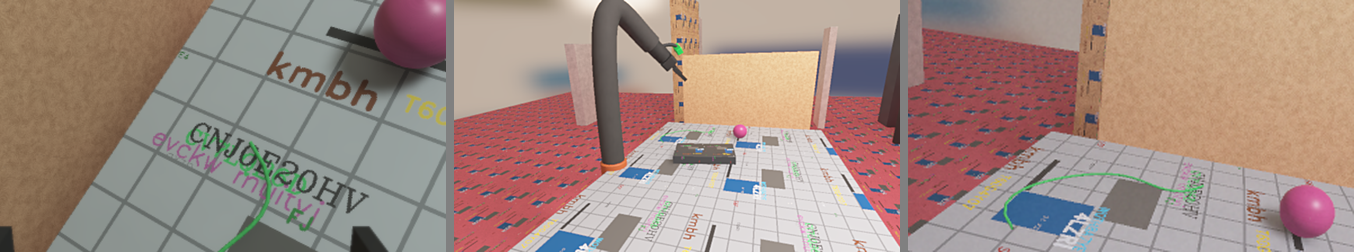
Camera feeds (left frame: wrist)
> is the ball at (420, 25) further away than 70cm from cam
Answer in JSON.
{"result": false}
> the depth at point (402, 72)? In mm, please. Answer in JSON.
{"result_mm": 407}
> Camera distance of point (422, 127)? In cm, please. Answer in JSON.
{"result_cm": 38.4}
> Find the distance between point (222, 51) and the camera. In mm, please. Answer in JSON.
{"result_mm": 453}
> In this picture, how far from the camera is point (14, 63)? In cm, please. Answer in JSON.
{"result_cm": 72.8}
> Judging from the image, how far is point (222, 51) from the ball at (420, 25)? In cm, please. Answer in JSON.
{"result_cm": 16.1}
